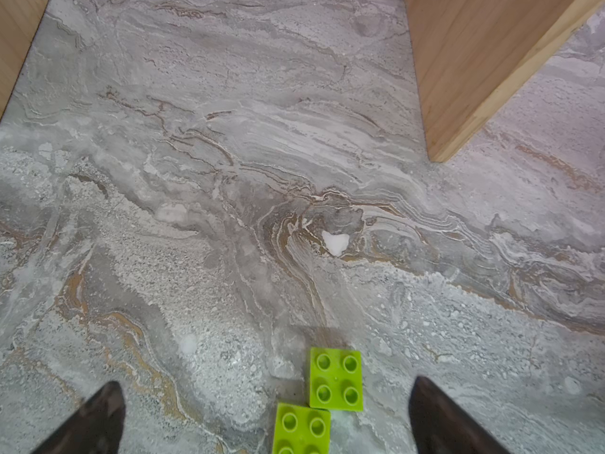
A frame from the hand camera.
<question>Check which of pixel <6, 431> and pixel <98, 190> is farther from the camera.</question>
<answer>pixel <98, 190></answer>
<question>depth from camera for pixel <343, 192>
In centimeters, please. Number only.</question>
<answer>27</answer>
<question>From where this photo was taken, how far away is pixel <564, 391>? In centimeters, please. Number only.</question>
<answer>24</answer>
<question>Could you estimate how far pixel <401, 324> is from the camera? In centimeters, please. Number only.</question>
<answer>24</answer>
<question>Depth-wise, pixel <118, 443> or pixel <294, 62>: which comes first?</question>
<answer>pixel <118, 443></answer>
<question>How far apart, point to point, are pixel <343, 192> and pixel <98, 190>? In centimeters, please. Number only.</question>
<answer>20</answer>
